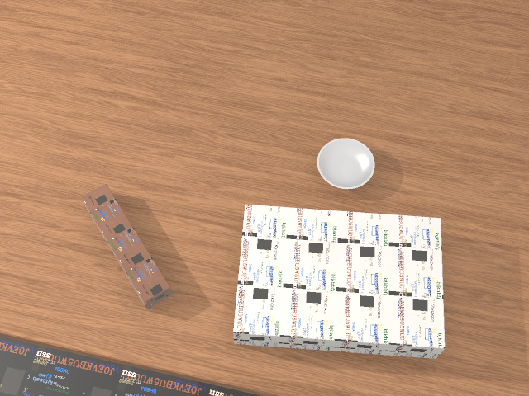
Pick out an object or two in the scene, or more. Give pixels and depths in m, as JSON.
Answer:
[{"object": "bowl", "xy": [345, 163], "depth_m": 1.253}]

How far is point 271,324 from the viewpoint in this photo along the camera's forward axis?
107.4 cm

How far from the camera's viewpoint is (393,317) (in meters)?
1.081

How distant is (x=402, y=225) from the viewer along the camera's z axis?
1143 millimetres

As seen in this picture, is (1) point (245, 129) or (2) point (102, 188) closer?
(2) point (102, 188)

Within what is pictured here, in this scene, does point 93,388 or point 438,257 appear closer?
point 438,257

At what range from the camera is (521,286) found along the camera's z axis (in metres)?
1.168

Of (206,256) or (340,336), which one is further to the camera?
(206,256)

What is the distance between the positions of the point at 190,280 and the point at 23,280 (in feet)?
0.845

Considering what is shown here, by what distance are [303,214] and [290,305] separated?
146mm

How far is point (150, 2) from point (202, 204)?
1.402ft

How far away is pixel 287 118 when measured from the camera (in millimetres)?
1294

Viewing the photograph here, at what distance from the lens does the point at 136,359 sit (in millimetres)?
1112

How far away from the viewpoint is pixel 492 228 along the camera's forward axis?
3.970 feet

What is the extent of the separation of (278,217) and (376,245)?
6.01 inches

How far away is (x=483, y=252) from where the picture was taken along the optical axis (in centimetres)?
119.2

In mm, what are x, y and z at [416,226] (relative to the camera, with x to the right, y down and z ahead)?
(230, 43, 1142)

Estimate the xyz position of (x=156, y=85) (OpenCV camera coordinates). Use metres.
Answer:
(-0.189, -0.198, 1.321)
